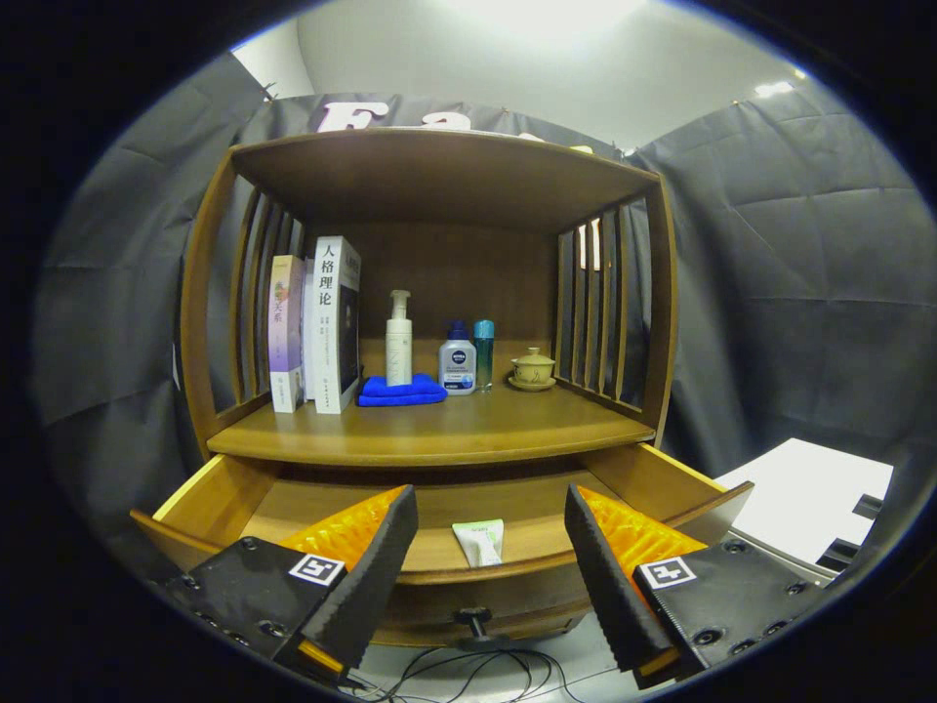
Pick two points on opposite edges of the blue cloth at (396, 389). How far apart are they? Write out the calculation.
Physical span ≈ 12.4 cm
Edge pixels: (360, 392), (443, 387)
Span in the image = sqrt((443 - 360)^2 + (392 - 387)^2) = 83 px
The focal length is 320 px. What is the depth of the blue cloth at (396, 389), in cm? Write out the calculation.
Depth = focal length * physical span / span in the image = 320 * 12.4 / 83 = 47.8 cm
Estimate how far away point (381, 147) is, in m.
0.274
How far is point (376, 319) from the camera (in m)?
0.576
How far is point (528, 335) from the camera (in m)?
0.673
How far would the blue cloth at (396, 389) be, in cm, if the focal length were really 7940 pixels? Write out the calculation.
Depth = focal length * physical span / span in the image = 7940 * 12.4 / 83 = 1186.2 cm
